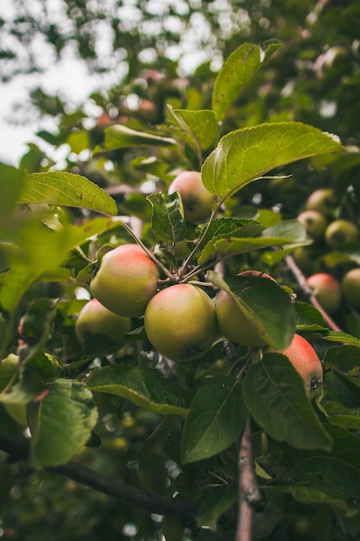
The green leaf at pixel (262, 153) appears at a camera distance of 52 centimeters.
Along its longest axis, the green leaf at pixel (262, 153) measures 10 centimeters.
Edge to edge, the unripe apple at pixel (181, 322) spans 5 centimeters.
